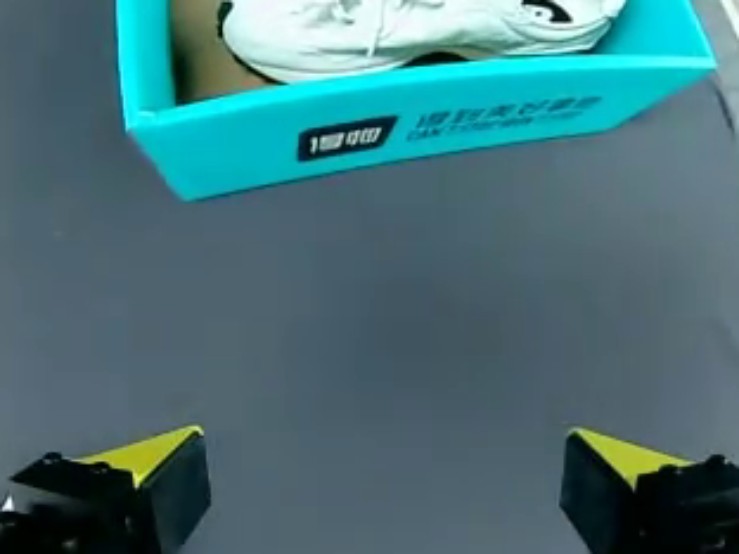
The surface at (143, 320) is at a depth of 31.9cm.
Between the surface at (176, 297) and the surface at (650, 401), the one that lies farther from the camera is the surface at (650, 401).
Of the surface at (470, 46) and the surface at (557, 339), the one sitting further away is the surface at (557, 339).
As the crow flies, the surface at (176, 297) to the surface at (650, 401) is 40.1cm.
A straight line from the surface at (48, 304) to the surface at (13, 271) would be 4.1cm long.
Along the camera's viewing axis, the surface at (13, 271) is 30.1cm out.
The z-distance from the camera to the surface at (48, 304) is 30.6cm.
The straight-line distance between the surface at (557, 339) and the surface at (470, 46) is 23.3cm.
